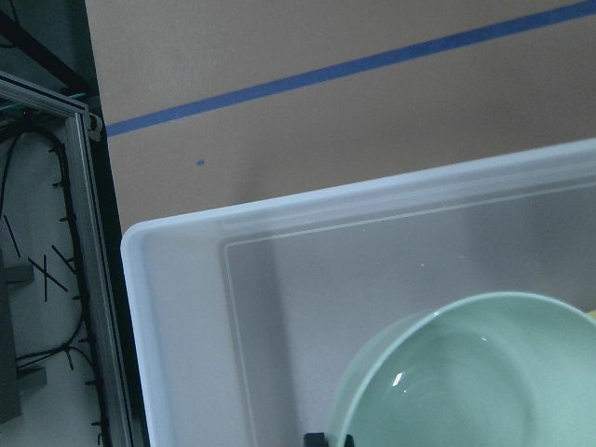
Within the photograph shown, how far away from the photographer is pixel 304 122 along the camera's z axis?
12.51 inches

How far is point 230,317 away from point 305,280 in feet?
0.212

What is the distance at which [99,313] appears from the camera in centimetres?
118.2

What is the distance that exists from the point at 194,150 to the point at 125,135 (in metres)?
0.063

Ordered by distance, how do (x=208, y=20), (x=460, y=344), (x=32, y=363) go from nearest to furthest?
(x=460, y=344) < (x=208, y=20) < (x=32, y=363)

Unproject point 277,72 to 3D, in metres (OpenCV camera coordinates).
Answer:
(-0.015, -0.115, 0.323)

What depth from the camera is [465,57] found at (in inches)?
11.49

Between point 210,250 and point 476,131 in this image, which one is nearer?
point 476,131

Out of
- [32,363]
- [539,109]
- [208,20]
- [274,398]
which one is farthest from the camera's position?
[32,363]

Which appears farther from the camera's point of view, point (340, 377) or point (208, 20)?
point (208, 20)

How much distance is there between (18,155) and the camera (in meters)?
1.258

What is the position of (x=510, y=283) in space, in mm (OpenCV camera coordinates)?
(138, 37, 282)

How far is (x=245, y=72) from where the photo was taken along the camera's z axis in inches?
12.94

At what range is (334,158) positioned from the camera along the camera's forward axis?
312 millimetres

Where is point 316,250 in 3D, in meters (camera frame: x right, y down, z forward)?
(0.013, 0.017, 0.313)

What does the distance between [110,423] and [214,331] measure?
1059 millimetres

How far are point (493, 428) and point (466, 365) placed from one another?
0.115ft

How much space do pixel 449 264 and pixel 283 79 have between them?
0.583 feet

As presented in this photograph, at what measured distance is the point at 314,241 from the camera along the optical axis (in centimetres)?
31.3

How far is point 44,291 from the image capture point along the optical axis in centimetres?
123.3

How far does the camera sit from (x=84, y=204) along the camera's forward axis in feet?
3.921

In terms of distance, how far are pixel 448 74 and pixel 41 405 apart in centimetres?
139.7

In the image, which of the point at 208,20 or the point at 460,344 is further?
the point at 208,20
